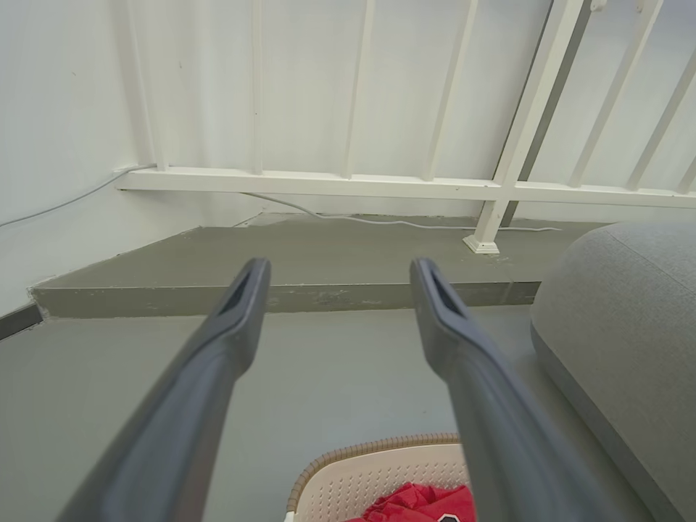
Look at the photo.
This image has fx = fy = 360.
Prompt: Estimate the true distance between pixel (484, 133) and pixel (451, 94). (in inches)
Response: 14.5

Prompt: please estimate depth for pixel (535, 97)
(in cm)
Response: 75.5

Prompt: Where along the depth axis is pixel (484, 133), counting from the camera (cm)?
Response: 103.3

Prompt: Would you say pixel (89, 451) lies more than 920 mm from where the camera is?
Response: Nope.

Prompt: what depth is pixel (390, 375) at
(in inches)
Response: 26.4

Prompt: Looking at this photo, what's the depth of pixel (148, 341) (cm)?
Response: 65.4

